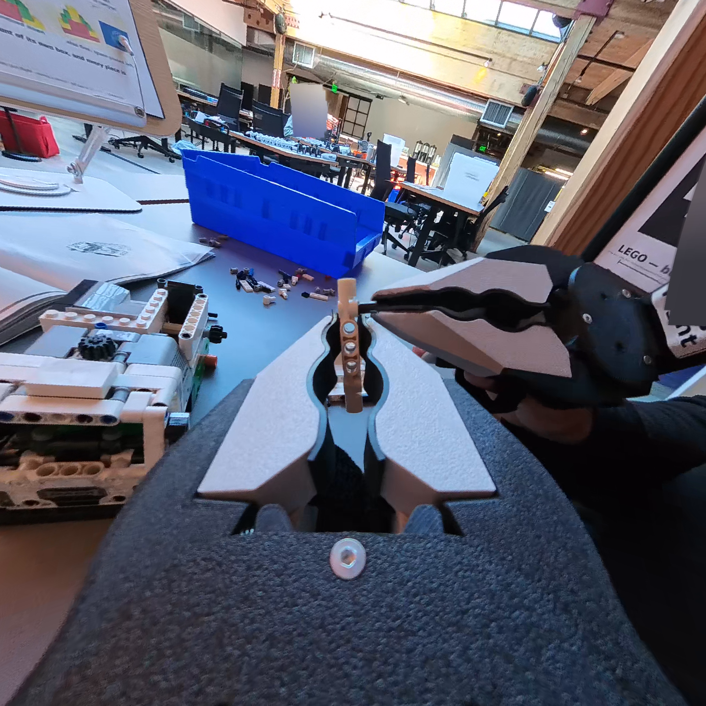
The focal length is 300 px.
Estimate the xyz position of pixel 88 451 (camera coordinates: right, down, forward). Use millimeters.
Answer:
(-119, 44, 133)

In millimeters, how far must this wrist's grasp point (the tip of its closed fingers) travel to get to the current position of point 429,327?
40

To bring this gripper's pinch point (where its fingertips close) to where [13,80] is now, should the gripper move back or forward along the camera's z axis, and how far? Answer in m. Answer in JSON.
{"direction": "forward", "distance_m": 0.143}

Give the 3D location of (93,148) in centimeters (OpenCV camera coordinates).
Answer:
(-37.1, -29.3, 42.4)

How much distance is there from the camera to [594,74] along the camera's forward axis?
195.53 inches

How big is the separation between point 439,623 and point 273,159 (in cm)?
378.7

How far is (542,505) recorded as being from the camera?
2.43 inches

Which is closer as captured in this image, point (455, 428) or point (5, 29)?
point (455, 428)

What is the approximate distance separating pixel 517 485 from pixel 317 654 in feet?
0.163

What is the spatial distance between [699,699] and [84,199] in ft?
2.394

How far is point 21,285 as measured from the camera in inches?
8.82

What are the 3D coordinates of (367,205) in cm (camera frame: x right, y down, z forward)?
(2.8, -28.9, 58.1)

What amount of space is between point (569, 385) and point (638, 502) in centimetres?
16.6

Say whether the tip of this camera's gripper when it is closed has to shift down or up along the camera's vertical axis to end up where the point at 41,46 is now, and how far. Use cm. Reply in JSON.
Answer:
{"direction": "up", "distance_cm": 31.7}

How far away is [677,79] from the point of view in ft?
1.621

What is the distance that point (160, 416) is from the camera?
128 mm

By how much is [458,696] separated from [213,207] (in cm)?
55.2

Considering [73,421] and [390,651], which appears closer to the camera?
[390,651]

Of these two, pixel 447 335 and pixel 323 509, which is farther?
pixel 323 509

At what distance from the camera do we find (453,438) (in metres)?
0.076

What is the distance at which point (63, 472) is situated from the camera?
5.05 inches

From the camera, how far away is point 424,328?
0.132 meters

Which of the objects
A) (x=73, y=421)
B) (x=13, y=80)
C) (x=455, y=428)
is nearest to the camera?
(x=455, y=428)

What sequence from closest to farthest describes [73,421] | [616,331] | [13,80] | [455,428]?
[455,428]
[73,421]
[616,331]
[13,80]

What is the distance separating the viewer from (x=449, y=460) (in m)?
0.071

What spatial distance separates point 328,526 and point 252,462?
0.361 feet

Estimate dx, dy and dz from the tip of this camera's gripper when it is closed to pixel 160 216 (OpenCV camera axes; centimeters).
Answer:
(-30.7, -20.4, 32.1)
